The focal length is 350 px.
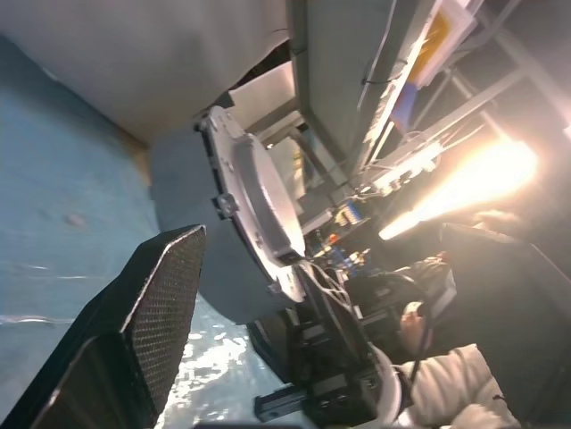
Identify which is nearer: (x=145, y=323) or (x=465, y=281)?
(x=145, y=323)

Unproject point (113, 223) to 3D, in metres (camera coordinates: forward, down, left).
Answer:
(0.471, 0.012, 0.234)

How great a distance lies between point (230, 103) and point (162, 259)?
919 mm

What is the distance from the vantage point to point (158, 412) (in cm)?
7.0

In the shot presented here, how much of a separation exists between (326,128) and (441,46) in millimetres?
312

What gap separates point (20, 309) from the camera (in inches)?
9.49

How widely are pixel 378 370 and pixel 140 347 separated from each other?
6.21 inches

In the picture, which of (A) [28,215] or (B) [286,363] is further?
(A) [28,215]

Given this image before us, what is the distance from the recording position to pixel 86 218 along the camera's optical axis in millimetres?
415

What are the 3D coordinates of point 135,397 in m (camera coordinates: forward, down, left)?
(0.064, 0.034, 0.028)

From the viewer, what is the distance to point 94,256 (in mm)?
374

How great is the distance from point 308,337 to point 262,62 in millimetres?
860

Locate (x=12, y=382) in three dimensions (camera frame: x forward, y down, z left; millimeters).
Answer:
(197, 95, 156)

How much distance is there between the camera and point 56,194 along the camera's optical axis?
391 mm

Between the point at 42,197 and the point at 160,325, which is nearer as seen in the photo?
the point at 160,325

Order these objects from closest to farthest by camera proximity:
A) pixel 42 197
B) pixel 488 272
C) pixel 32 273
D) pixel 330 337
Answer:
1. pixel 488 272
2. pixel 330 337
3. pixel 32 273
4. pixel 42 197

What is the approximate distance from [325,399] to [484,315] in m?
0.120

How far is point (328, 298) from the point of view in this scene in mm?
182

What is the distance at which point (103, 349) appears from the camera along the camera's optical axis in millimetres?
59

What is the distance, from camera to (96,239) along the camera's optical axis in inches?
15.90

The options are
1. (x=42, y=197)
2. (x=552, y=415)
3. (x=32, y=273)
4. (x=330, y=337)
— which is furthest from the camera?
(x=42, y=197)

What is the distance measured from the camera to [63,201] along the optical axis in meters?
0.394
